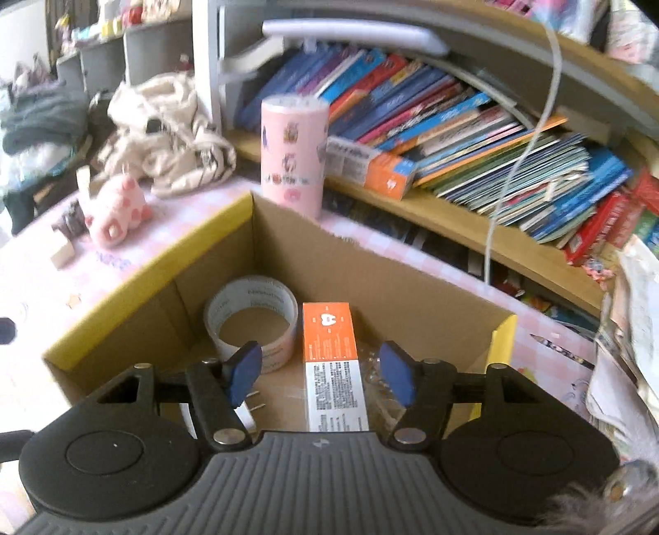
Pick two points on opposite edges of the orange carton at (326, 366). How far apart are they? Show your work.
Real size ≈ 4.0 cm
Edge pixels: (305, 368), (359, 365)
Size in the image = √((359 − 305)² + (368 − 365)²) = 54 px
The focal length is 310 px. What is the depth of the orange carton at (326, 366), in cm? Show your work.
Depth = focal length × real size ÷ size in the image = 310 × 4.0 ÷ 54 = 23.0 cm
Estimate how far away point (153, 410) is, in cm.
6.3
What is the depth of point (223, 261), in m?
0.263
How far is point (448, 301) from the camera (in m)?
0.208
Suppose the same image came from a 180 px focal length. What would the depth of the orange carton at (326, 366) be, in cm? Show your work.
Depth = focal length × real size ÷ size in the image = 180 × 4.0 ÷ 54 = 13.3 cm
